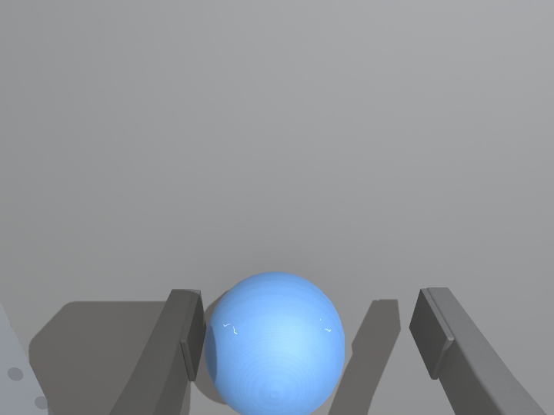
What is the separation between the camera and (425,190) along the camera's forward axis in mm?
106

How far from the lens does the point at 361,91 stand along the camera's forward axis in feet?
0.327

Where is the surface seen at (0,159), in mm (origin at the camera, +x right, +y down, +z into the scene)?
(-87, -15, 103)

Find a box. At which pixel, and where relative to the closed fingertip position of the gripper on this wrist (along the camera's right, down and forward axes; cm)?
(276, 177), offset (-1.0, -4.0, 0.7)

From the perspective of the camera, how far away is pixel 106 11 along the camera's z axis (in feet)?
0.311

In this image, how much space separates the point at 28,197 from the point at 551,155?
0.168m

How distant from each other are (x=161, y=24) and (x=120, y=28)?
12 mm

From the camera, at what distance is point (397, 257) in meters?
0.111

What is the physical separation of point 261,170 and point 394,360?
0.084 m

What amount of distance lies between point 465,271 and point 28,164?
0.148m

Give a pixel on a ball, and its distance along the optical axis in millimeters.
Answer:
[275, 346], 76 millimeters

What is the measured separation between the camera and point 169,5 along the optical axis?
9.4 cm

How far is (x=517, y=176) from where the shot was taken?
10.5 cm

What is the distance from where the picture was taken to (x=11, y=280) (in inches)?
4.38

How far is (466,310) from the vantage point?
115mm

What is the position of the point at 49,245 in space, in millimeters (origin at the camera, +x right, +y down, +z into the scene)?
(-76, 13, 109)

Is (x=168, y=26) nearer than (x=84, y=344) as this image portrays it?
Yes
